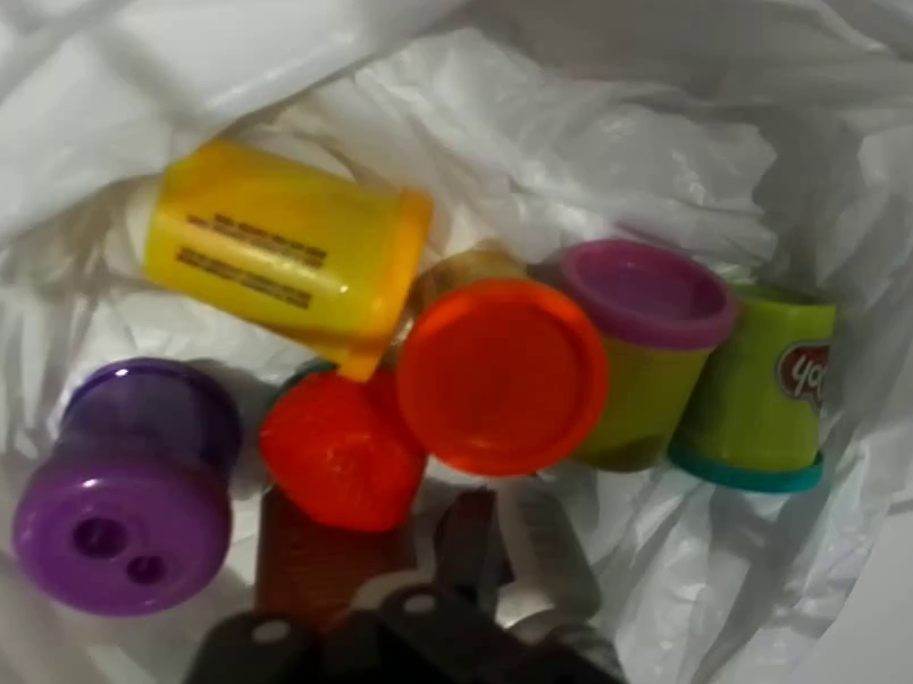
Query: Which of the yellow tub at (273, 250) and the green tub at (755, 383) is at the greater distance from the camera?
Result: Looks like the green tub.
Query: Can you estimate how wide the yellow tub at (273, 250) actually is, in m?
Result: Roughly 0.038 meters.
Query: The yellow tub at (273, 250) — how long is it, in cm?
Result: It comes to about 5.6 centimeters.
